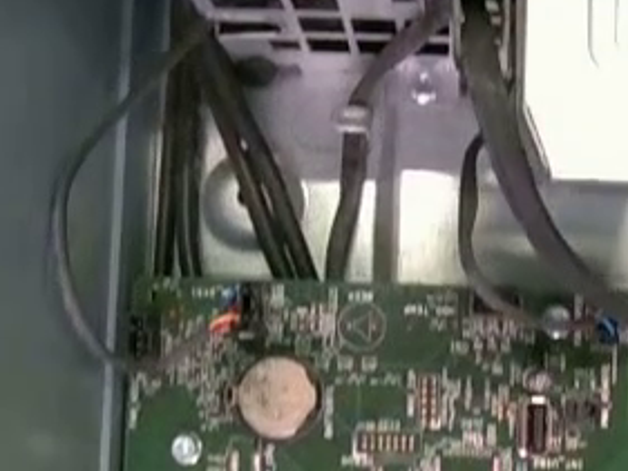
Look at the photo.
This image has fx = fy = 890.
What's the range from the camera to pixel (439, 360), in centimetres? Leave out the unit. 22.5
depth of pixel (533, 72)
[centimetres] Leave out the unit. 15.1
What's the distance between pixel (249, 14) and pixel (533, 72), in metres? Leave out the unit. 0.096
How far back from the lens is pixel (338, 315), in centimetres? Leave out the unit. 23.1
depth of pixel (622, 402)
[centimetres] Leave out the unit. 21.6
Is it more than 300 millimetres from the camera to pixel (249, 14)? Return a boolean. false
